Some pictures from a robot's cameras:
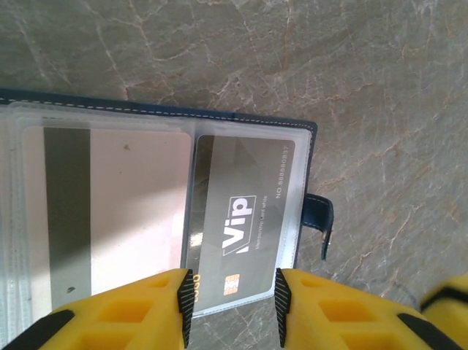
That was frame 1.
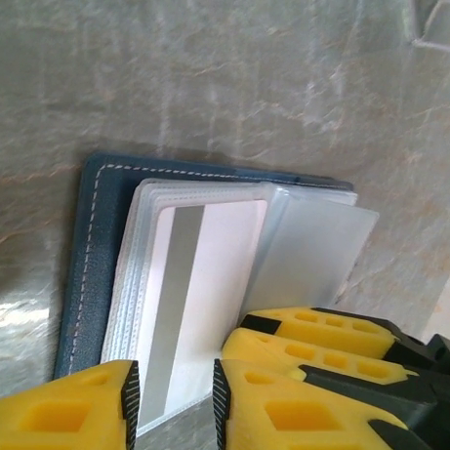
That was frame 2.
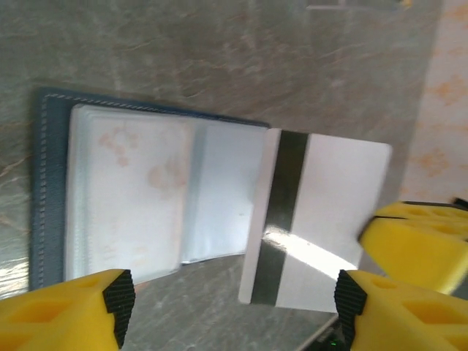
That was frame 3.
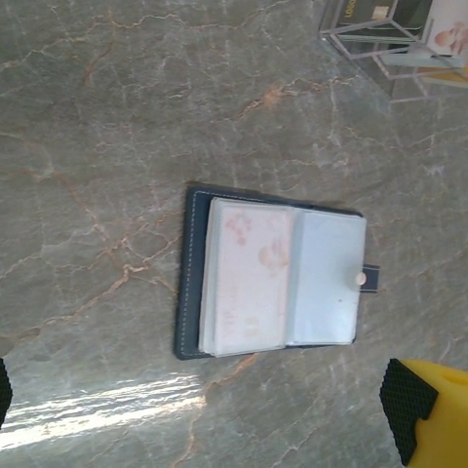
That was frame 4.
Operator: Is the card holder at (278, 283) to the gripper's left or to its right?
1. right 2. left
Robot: 1.
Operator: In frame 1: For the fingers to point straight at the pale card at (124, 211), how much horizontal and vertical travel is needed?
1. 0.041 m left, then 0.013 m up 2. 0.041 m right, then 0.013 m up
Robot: 1.
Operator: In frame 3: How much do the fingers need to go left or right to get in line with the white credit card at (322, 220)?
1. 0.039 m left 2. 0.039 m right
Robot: 2.
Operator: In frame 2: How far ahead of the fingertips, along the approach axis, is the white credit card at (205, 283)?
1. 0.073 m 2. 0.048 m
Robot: 2.
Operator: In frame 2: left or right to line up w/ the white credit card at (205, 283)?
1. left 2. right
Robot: 2.
